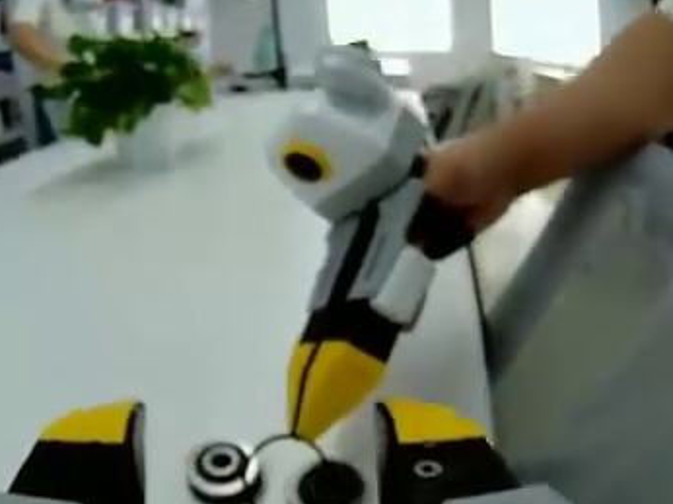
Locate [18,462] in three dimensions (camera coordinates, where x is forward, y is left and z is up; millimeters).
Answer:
(188, 198, -149)

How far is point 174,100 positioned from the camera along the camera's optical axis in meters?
0.739

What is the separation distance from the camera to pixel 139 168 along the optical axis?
0.776 metres

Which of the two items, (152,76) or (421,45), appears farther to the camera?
(421,45)

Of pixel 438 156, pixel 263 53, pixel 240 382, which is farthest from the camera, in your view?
pixel 263 53

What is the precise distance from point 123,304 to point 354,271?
25.7cm

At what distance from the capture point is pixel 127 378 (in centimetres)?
27.7

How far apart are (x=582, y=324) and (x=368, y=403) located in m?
0.160

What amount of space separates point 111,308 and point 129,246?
14.0 cm

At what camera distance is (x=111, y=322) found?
33.6 cm

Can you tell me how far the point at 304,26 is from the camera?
15.367 ft

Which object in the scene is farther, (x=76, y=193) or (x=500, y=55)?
(x=500, y=55)

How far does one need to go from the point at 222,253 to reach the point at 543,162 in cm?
34.7

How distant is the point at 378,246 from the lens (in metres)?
0.202

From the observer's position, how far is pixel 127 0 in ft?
9.098

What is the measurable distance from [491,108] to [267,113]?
72.9 cm

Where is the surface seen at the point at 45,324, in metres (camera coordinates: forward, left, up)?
(0.320, 0.271, -0.077)

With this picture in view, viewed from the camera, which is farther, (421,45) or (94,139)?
(421,45)

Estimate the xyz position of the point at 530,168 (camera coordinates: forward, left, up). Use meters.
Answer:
(0.253, -0.132, 0.052)

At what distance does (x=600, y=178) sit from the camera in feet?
0.870

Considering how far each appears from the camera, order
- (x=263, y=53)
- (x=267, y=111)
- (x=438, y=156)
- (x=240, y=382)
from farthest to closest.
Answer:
(x=263, y=53) → (x=267, y=111) → (x=240, y=382) → (x=438, y=156)

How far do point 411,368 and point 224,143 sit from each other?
31.39 inches

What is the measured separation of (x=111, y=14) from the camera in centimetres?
261.1
